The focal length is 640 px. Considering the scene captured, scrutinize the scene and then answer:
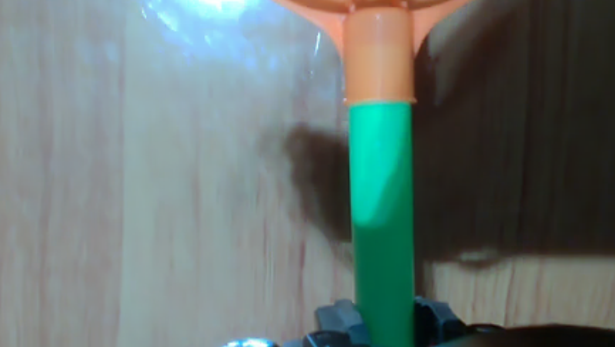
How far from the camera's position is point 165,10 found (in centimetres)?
26.0

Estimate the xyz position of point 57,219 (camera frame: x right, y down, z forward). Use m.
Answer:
(-0.115, 0.021, 0.290)

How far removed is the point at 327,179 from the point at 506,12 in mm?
98

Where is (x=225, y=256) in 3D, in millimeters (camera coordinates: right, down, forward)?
(-38, 38, 293)

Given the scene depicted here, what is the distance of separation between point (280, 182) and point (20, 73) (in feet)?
0.396

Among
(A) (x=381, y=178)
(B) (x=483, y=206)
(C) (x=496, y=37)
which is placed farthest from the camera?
(B) (x=483, y=206)

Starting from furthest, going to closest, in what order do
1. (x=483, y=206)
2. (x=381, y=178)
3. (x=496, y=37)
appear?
(x=483, y=206), (x=496, y=37), (x=381, y=178)

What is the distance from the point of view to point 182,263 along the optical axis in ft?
0.968

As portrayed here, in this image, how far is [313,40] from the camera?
26.3 cm

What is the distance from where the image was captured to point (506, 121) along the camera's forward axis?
272 mm

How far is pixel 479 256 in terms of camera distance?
29.1 cm

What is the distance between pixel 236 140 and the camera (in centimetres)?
27.6

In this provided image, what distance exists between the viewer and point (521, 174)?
27.8cm

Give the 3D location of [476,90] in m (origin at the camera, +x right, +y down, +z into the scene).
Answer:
(0.069, -0.034, 0.268)

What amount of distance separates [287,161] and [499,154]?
0.292 feet

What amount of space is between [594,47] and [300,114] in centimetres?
11.9

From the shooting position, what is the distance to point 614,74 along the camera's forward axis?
0.265m

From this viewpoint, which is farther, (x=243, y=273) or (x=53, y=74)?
(x=243, y=273)

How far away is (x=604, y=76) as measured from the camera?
0.869 ft

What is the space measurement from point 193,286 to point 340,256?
7.0cm

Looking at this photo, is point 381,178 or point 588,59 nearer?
point 381,178

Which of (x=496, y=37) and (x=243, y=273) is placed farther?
(x=243, y=273)

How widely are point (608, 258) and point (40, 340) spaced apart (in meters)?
0.266
